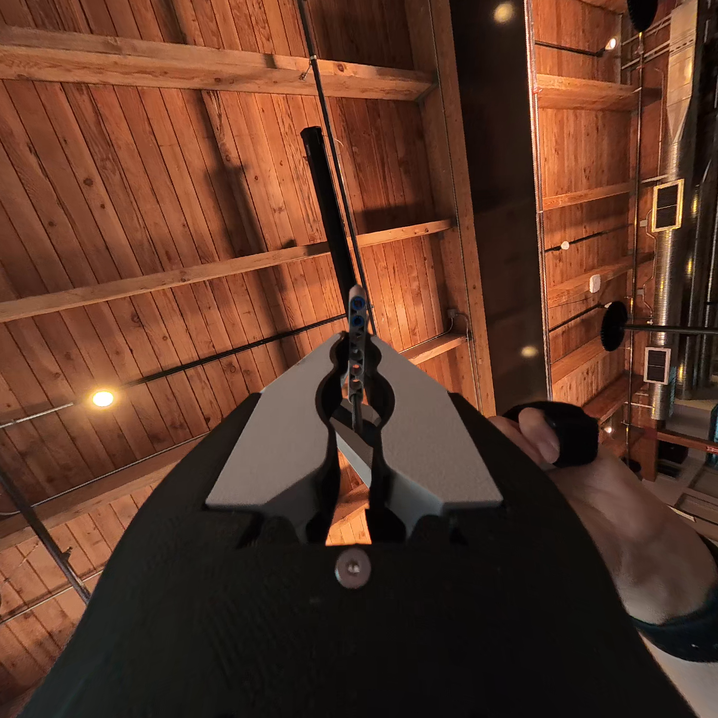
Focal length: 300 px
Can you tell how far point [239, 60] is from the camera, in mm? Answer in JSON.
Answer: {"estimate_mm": 1979}
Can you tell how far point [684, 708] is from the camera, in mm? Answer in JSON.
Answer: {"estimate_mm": 40}
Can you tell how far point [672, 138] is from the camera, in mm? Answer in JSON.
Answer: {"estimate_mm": 4489}
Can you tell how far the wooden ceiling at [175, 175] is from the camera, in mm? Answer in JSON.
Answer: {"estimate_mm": 2118}
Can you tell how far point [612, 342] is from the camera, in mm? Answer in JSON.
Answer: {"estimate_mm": 2436}
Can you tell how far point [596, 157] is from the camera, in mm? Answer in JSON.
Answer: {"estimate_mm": 4785}
